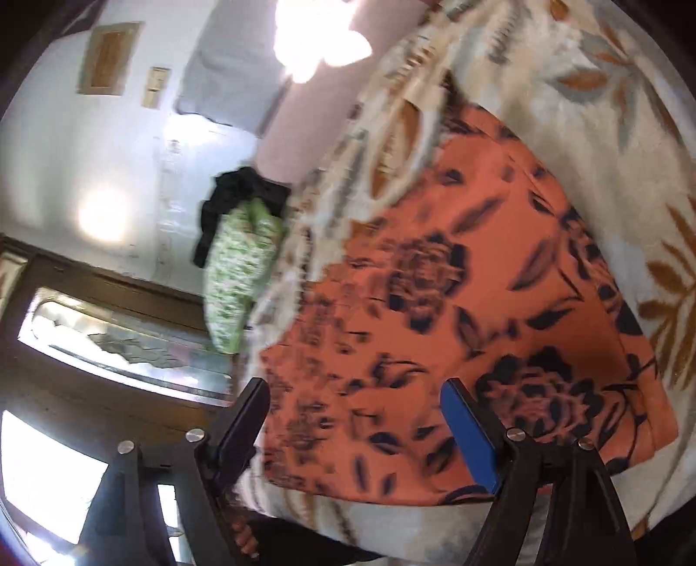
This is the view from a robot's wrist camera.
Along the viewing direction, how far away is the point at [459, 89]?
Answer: 223 mm
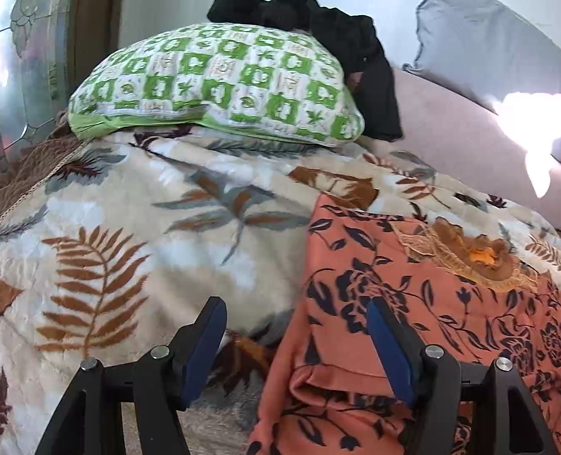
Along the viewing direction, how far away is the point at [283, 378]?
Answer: 133 mm
